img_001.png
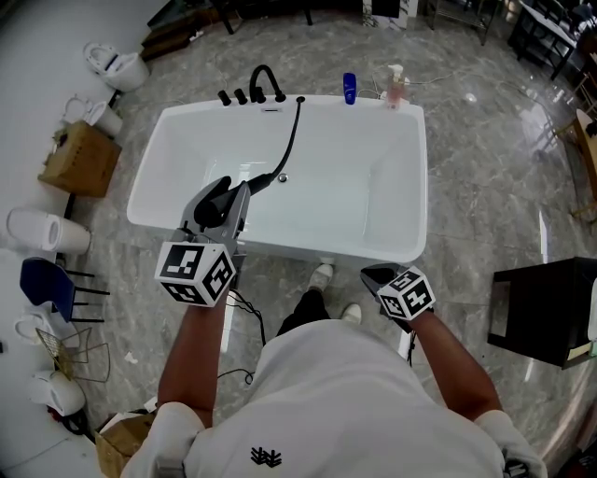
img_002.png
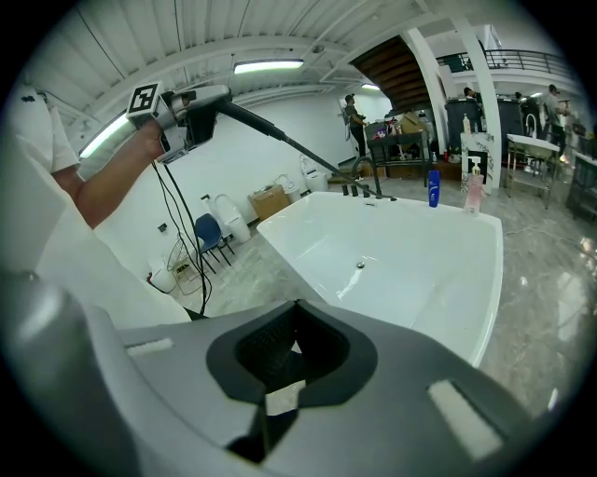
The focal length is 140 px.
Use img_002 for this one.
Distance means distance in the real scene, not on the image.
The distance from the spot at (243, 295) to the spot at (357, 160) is 1.59 metres.
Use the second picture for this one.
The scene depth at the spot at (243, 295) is 1.40 metres.
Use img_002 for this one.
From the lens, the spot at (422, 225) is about 0.63 metres away.
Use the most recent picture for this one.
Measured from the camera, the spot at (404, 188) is 2.04 metres away.
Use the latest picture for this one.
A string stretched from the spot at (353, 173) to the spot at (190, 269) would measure 3.27 metres.
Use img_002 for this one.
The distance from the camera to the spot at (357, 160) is 0.70 metres.
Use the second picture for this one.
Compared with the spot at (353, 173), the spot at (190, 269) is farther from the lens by 1.71 metres.
